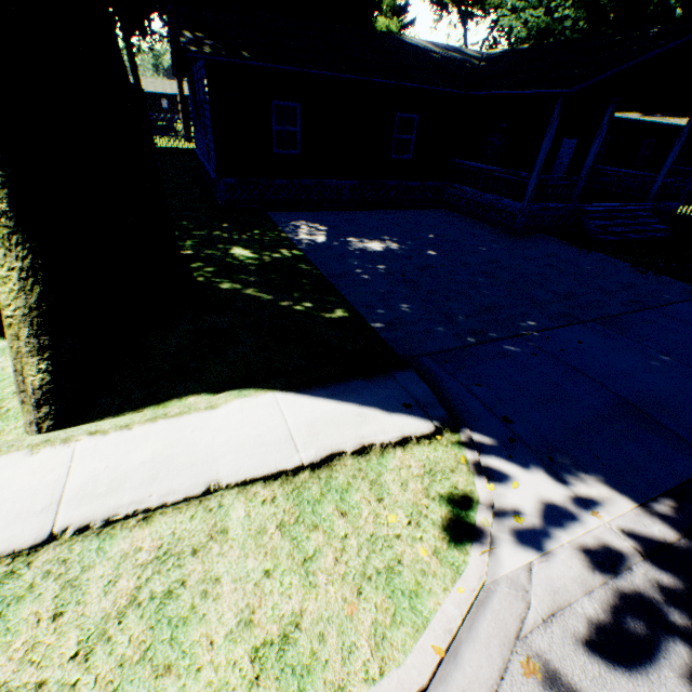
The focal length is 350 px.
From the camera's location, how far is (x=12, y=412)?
4.16 m

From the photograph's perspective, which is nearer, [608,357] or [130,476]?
[130,476]

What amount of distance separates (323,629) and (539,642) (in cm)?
165

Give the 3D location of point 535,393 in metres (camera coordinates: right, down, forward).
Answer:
(2.80, 0.70, 5.11)

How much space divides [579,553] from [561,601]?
0.55 meters

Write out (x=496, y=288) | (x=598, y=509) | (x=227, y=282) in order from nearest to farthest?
(x=598, y=509) < (x=227, y=282) < (x=496, y=288)

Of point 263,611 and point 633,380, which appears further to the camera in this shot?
point 633,380

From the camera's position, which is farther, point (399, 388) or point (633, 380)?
point (633, 380)

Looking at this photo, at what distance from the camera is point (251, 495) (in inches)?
133

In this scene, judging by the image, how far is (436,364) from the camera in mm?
5609

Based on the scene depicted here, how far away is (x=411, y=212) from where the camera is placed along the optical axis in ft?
49.6

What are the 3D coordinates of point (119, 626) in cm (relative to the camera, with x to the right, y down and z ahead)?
(-162, 201, 247)

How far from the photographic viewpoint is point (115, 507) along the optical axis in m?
3.19

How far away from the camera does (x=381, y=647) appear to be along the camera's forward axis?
249 cm

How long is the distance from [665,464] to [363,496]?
3.77 m

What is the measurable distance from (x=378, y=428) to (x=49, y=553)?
324 centimetres

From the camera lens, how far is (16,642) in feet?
7.74

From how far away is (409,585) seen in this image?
2.83 m

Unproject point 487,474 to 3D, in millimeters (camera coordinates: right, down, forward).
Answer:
(1584, 1439, 3885)

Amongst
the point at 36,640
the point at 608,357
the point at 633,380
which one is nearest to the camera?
the point at 36,640

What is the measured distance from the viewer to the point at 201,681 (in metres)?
2.27

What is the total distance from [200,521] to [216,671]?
111 cm

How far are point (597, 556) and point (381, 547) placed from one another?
2045 millimetres
